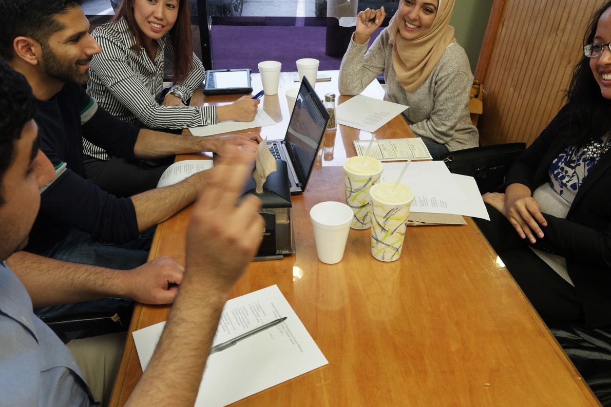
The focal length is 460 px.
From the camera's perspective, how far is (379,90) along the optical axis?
7.69 ft

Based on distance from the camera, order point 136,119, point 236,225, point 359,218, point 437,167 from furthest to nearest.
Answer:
point 136,119, point 437,167, point 359,218, point 236,225

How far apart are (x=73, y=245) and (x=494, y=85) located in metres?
2.55

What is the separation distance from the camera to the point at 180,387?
0.68 metres

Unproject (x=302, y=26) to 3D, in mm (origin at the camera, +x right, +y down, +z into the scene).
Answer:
(-25, -1588, 4017)

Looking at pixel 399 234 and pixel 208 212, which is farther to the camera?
pixel 399 234

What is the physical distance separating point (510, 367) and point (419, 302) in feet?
0.70

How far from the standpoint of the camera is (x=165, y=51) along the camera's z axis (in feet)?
7.83

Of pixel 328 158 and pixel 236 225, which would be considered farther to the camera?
pixel 328 158

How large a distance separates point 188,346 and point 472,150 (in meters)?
1.58

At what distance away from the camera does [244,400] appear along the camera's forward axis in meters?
0.80

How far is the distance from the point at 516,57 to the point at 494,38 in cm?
34

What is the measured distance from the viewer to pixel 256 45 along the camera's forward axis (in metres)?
3.99

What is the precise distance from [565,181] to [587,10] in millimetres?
978

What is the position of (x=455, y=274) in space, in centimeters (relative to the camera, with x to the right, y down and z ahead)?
(36, 17, 109)

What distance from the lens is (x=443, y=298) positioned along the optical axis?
102 cm

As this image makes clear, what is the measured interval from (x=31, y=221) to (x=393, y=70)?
196 cm

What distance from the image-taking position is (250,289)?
3.40ft

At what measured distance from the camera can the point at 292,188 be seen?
4.49 ft

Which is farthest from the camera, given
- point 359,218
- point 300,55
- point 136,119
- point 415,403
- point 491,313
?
point 300,55

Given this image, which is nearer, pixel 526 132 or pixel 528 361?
pixel 528 361

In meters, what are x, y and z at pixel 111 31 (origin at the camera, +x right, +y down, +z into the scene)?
(-0.86, -0.76, 1.98)

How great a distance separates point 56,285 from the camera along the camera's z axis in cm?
112
